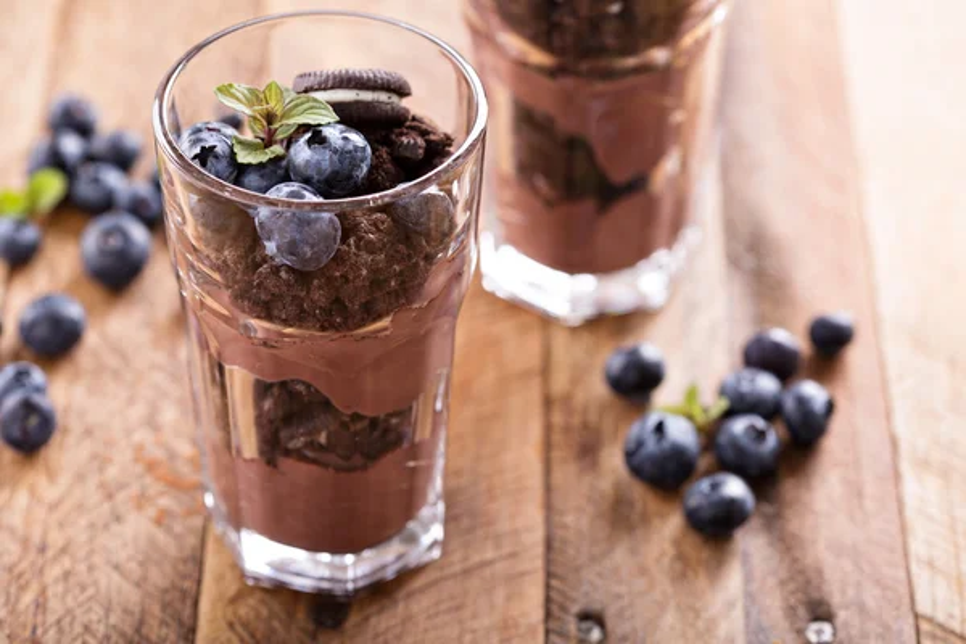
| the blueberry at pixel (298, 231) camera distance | 0.383 meters |
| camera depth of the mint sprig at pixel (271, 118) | 0.406 meters |
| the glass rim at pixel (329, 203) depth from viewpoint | 0.384 meters |
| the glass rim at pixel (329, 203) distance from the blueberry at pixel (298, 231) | 0.008 meters |
